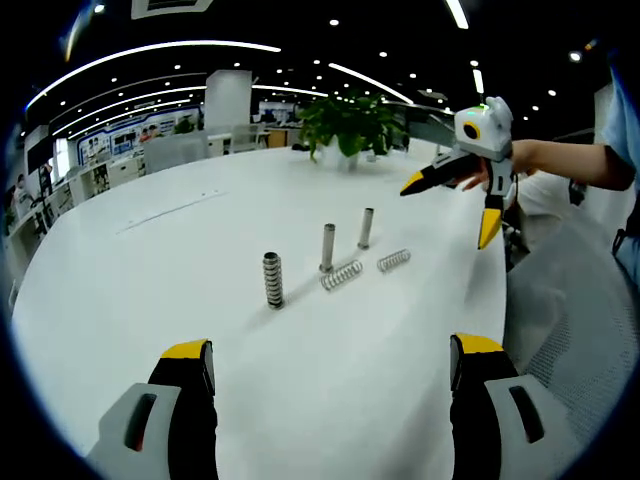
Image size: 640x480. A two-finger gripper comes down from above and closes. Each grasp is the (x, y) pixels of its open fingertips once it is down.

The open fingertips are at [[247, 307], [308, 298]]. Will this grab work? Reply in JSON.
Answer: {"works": false, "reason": "misses"}

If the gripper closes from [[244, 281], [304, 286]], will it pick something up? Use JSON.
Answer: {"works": true}

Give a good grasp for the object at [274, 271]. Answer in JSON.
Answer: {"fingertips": [[246, 289], [299, 276]]}

